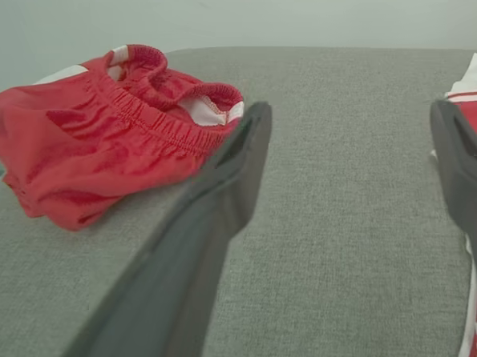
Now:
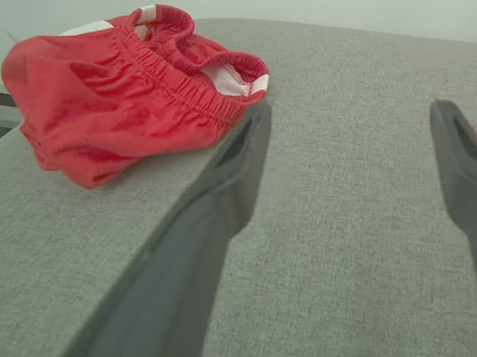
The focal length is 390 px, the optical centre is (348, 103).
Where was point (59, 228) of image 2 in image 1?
[49, 273]
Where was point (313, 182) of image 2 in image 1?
[293, 202]
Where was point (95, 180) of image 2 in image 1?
[80, 222]
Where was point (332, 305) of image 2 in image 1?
[317, 318]
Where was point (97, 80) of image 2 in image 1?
[74, 125]
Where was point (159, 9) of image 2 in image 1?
[131, 48]
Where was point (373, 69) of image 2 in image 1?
[345, 85]
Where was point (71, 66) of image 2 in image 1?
[48, 115]
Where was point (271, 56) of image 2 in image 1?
[245, 83]
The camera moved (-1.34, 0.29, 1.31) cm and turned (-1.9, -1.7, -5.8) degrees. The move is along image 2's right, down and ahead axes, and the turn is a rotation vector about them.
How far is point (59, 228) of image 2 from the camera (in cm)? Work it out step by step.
Match in image 1: (49, 273)
Lens distortion: too large to triangulate
Estimated depth ≈ 22.2 cm
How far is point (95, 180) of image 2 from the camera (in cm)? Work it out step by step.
Match in image 1: (80, 222)
Lens distortion: too large to triangulate
Estimated depth ≈ 23.0 cm
